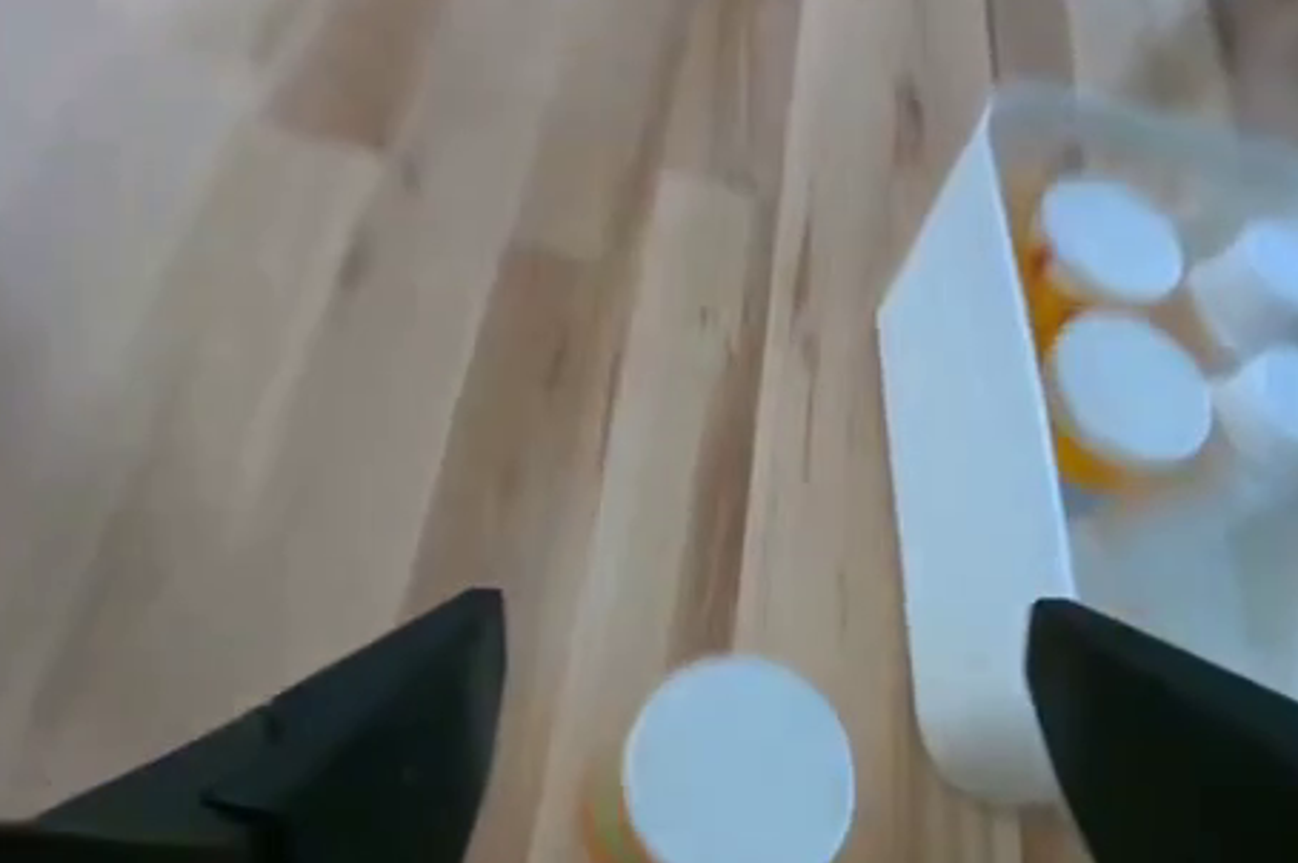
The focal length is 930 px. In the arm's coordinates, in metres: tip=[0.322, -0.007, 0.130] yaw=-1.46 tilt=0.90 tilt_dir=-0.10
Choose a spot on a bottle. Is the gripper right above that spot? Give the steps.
Bottle: pixel (736, 778)
Where the gripper would land: (646, 784)
Offset right in the picture ≈ 0.018 m
Offset up in the picture ≈ 0.002 m
Picture right, in the arm's axes = (cos(yaw), sin(yaw)) = (cos(-1.46), sin(-1.46)) = (0.111, -0.994)
Picture up, in the arm's axes = (-sin(yaw), cos(yaw)) = (0.994, 0.111)
Move = offset right · picture right + offset up · picture up = 0.018 · (0.111, -0.994) + 0.002 · (0.994, 0.111) = (0.004, -0.018) m
Goal = tip + move = (0.322, -0.007) + (0.004, -0.018) = (0.326, -0.025) m
Distance to move = √(0.004² + (-0.018)²) = 0.018 m
Lined up (within 0.02 m)? 0.018 < 0.02, so yes
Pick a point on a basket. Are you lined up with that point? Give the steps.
Basket: pixel (964, 535)
Where the gripper would land: (646, 784)
Offset right in the picture ≈ 0.089 m
Offset up in the picture ≈ 0.075 m
Picture right, in the arm's axes = (cos(yaw), sin(yaw)) = (cos(-1.46), sin(-1.46)) = (0.111, -0.994)
Picture up, in the arm's axes = (-sin(yaw), cos(yaw)) = (0.994, 0.111)
Move = offset right · picture right + offset up · picture up = 0.089 · (0.111, -0.994) + 0.075 · (0.994, 0.111) = (0.084, -0.080) m
Goal = tip + move = (0.322, -0.007) + (0.084, -0.080) = (0.406, -0.087) m
Distance to move = √(0.084² + (-0.080)²) = 0.116 m
Lined up (within 0.02 m)? 0.116 ≥ 0.02, so no
